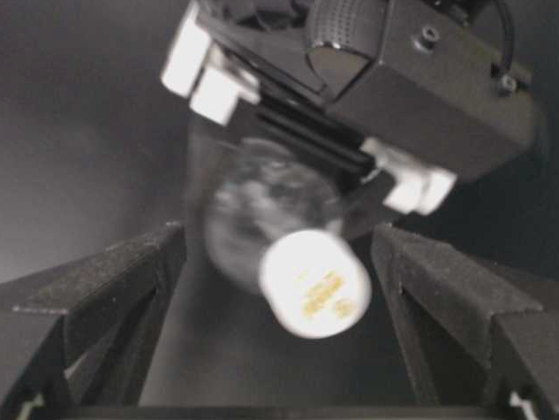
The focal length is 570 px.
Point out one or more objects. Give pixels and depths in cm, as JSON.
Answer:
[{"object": "cap", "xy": [316, 283], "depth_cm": 19.4}]

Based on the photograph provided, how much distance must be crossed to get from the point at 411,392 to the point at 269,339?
0.120 meters

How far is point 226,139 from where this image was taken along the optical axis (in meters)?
0.300

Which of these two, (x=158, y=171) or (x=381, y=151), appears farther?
(x=158, y=171)

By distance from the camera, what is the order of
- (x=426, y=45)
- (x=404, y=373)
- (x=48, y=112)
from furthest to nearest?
(x=404, y=373), (x=48, y=112), (x=426, y=45)

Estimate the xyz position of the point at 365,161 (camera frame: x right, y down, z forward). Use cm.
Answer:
(4.5, -2.5, 30.0)

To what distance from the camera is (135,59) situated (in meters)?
0.363

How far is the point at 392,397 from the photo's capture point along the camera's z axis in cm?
43.7

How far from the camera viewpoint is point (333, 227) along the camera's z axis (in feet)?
1.006

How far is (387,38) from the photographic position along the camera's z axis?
17.5cm

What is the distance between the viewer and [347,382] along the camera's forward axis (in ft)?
1.410

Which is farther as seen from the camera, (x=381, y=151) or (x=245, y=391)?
(x=245, y=391)

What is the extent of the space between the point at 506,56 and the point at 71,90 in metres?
0.269

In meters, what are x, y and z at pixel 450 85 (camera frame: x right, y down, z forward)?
(0.054, -0.040, 0.183)

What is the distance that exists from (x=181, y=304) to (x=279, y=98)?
187 millimetres

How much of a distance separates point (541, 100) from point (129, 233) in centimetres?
30.3

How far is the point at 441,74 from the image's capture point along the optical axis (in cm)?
18.2

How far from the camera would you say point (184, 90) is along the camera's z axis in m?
0.266
